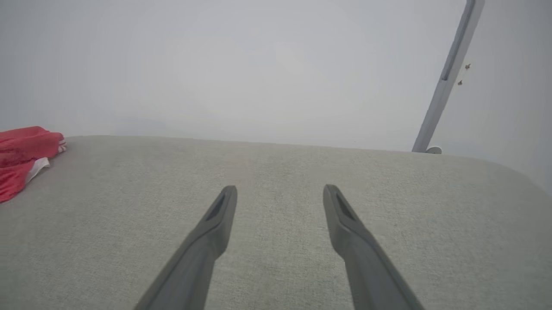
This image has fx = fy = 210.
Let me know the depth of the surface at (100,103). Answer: 0.623m
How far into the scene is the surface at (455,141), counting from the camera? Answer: 0.581m
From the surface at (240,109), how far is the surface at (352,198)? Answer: 0.394m
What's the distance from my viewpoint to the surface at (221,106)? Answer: 0.578m
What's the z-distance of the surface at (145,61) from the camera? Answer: 0.537m
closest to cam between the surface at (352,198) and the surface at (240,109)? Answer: The surface at (352,198)
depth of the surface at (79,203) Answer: 0.304m
